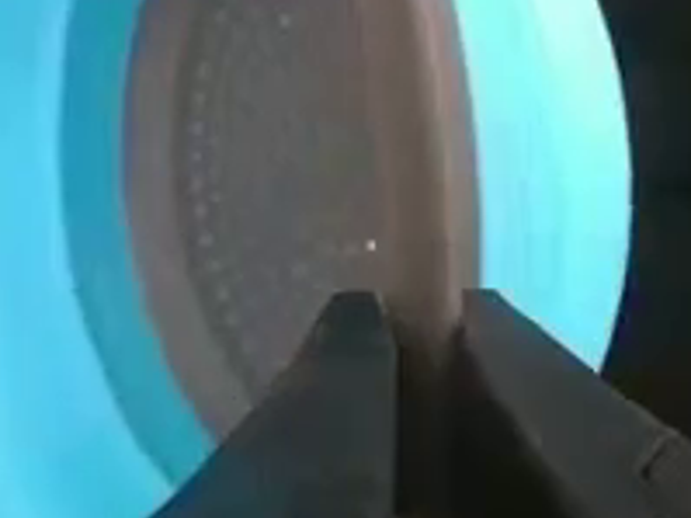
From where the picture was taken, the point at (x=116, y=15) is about 7.5 inches away.
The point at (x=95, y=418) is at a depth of 7.5 inches.
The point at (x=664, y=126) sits 23.9 inches from the camera.
